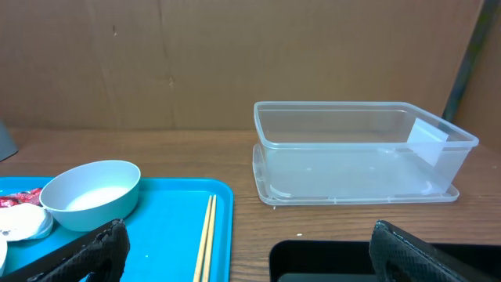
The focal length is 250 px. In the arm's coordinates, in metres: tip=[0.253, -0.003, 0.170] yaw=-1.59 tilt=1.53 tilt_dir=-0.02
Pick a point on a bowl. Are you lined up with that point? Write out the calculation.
Bowl: pixel (90, 194)
Spot straight below the gripper: below the picture
Offset right in the picture ~ -0.242 m
Offset up in the picture ~ 0.239 m
Picture right, in the arm's axes = (cos(yaw), sin(yaw)) = (cos(-1.59), sin(-1.59)) = (-0.019, -1.000)
Picture up, in the arm's axes = (-sin(yaw), cos(yaw)) = (1.000, -0.019)
Move = offset right * picture right + offset up * picture up = -0.242 * (-0.019, -1.000) + 0.239 * (1.000, -0.019) = (0.244, 0.237) m
New position = tip + move = (0.253, -0.003) + (0.244, 0.237) = (0.497, 0.234) m
Distance to move = sqrt(0.244**2 + 0.237**2) = 0.340 m
Lined up (within 0.02 m)? 0.340 >= 0.02, so no
